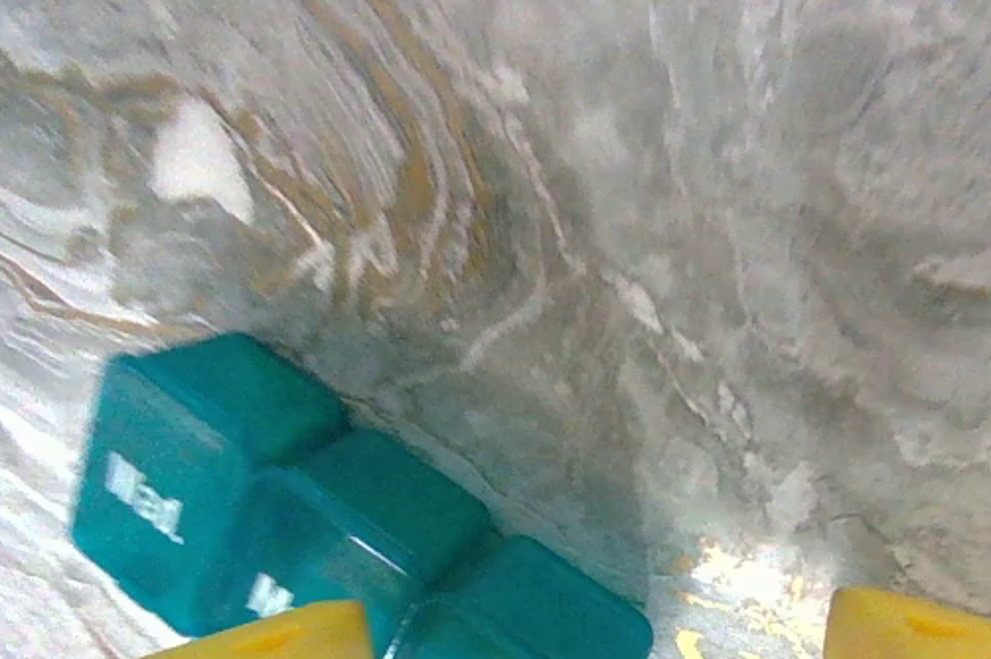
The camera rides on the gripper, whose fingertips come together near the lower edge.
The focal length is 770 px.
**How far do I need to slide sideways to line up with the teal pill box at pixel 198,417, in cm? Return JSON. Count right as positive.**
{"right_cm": -5.4}

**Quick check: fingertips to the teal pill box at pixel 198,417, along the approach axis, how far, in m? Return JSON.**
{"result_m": 0.021}

